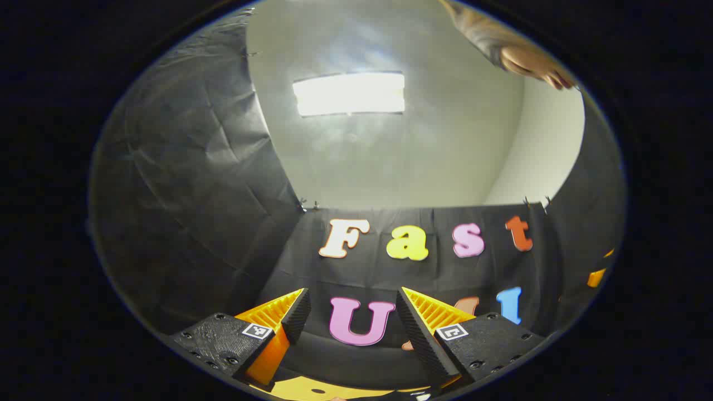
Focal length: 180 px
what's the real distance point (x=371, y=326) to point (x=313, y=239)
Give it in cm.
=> roughly 65.8 centimeters
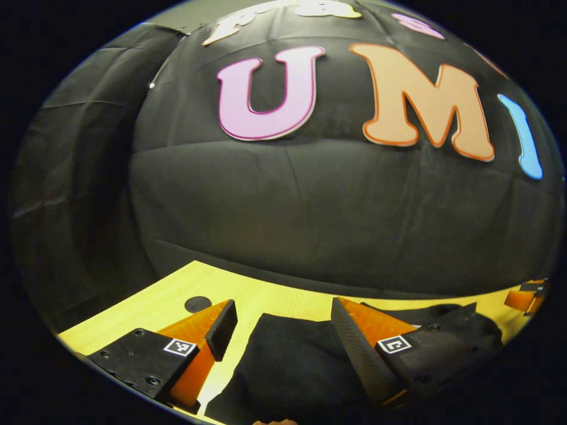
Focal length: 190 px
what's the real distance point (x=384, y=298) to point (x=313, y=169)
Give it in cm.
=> roughly 33.2 centimeters
